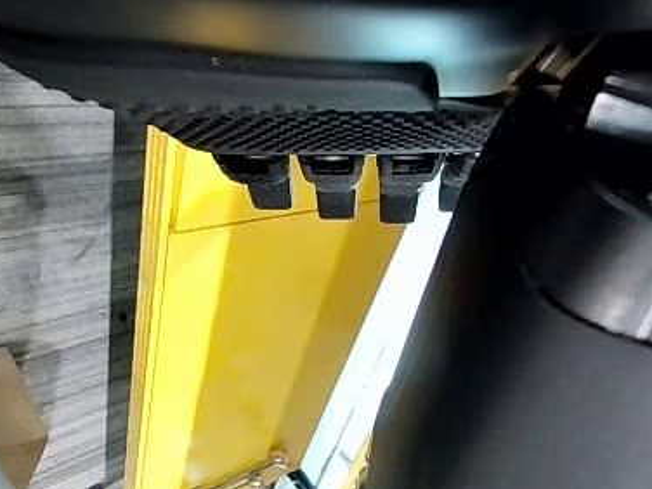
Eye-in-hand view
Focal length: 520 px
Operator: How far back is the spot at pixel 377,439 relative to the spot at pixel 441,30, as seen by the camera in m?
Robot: Just about 0.037 metres.
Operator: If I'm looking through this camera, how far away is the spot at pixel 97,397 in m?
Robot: The camera is 1.224 metres from the spot at pixel 97,397.
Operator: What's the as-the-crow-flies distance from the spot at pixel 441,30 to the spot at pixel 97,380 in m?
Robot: The distance is about 1.283 metres.
